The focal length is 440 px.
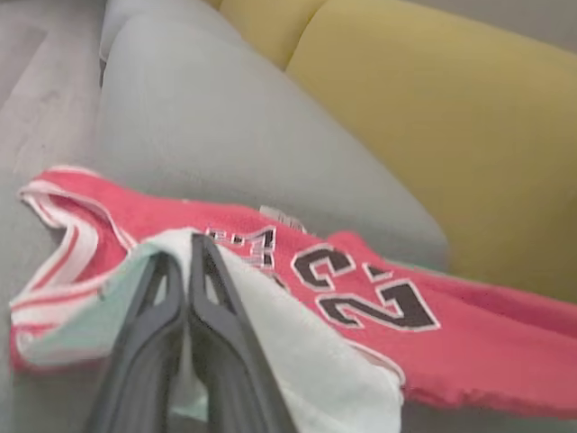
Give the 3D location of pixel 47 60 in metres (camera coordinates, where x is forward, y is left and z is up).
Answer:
(1.543, 0.922, 0.611)

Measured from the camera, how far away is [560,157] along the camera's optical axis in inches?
29.89

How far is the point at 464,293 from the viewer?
1.241 ft

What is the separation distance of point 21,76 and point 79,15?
1.237 metres

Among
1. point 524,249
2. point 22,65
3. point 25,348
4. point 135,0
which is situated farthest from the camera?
point 135,0

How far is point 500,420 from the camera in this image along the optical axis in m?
0.332

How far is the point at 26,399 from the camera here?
0.168 m

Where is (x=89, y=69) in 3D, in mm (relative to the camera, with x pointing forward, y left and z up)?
(1679, 806, 610)

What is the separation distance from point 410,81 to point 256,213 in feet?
2.519

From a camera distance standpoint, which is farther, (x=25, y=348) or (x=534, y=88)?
(x=534, y=88)

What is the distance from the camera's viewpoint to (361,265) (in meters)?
0.374

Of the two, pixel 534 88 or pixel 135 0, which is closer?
pixel 534 88

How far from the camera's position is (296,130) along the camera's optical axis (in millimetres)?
808

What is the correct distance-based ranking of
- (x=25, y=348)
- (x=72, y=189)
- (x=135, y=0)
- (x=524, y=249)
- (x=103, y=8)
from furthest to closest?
(x=103, y=8), (x=135, y=0), (x=524, y=249), (x=72, y=189), (x=25, y=348)

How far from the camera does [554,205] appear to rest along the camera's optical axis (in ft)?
2.492

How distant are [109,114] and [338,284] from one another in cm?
61.1

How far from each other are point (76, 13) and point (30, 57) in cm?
102.0

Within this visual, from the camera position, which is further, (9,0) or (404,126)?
(9,0)

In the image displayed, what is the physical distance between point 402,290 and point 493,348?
6.8cm

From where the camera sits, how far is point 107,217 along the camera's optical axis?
0.985 ft

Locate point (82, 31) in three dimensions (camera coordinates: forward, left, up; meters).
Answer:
(2.100, 1.051, 0.972)

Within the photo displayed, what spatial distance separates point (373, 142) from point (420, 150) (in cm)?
15.1

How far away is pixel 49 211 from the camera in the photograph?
28.1 cm
